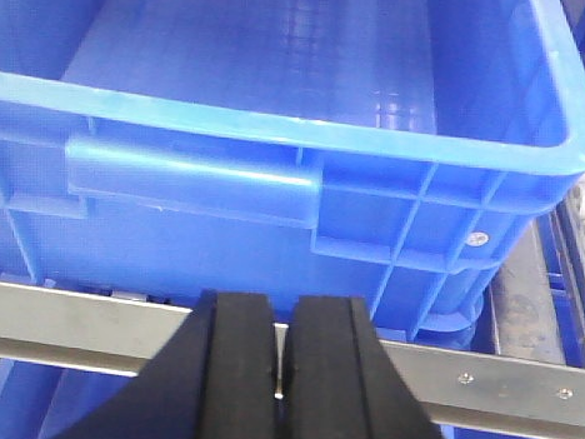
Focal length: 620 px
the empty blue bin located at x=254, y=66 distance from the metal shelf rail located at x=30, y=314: 265 millimeters
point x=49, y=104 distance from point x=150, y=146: 42 millimeters
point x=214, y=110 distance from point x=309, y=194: 51 millimeters
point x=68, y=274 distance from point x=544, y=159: 258 millimeters
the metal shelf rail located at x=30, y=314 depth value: 370 millimeters
